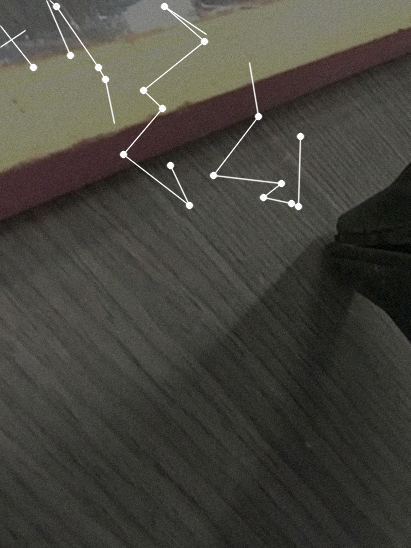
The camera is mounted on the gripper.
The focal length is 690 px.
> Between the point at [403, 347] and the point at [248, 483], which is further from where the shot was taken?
the point at [403, 347]
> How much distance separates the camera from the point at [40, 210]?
approx. 0.115 m
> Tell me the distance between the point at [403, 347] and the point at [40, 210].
approx. 0.082 m
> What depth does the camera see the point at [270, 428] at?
approx. 0.122 m
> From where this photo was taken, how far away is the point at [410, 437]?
approx. 0.139 m
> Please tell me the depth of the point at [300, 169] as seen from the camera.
approx. 0.152 m
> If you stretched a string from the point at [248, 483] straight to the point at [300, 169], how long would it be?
approx. 0.070 m
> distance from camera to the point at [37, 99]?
approx. 0.102 m
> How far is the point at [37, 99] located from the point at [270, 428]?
approx. 0.067 m
